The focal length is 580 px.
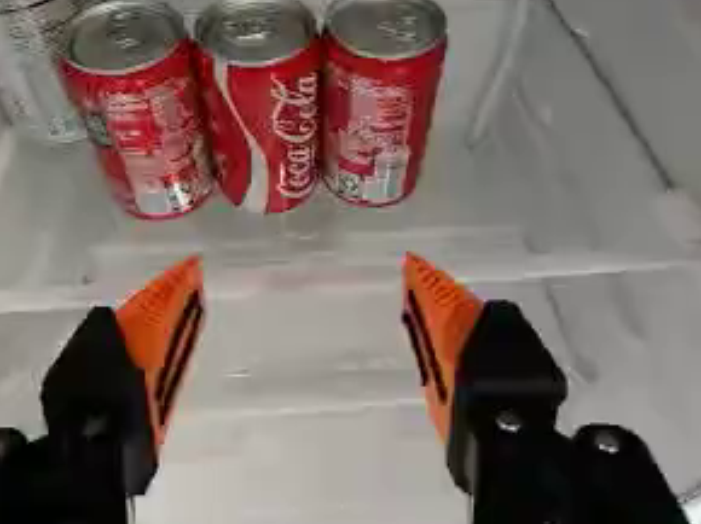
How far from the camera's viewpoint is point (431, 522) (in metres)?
0.554

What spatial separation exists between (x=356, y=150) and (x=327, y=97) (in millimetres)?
31

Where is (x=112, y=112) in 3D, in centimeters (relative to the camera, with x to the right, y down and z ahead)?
(-10.8, -6.8, 24.6)

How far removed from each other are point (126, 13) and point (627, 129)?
298mm

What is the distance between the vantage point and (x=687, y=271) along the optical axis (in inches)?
13.03

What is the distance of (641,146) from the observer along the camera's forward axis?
13.80 inches

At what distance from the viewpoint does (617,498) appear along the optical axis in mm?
119

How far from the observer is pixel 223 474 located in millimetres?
514

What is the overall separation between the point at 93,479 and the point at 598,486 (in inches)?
3.85

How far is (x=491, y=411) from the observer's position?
135 mm

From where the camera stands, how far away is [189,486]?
1.673 feet

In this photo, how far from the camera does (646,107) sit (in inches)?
13.53

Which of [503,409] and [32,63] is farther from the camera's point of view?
[32,63]

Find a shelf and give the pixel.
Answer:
(305, 281)

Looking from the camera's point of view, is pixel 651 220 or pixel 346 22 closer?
pixel 346 22

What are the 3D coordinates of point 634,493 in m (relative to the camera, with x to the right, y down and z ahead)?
(0.053, 0.042, 0.120)

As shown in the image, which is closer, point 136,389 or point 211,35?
point 136,389

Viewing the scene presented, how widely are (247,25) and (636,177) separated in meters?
0.248
